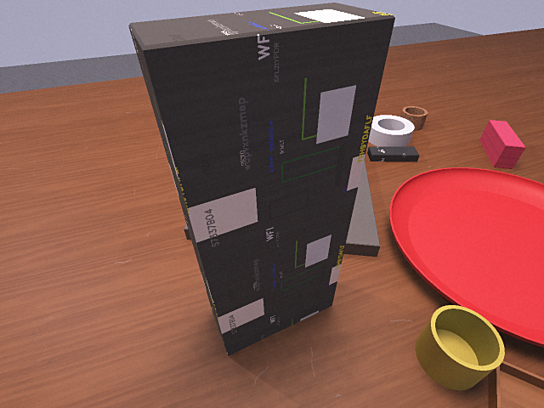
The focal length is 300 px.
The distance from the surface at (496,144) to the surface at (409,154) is 9.4 cm.
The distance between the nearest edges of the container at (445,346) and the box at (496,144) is 22.2 cm.
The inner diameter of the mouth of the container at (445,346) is 3.1 cm.
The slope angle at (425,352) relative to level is 90°.
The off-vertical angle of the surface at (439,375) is 0°.
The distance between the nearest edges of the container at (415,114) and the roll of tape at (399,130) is 1.0 cm.
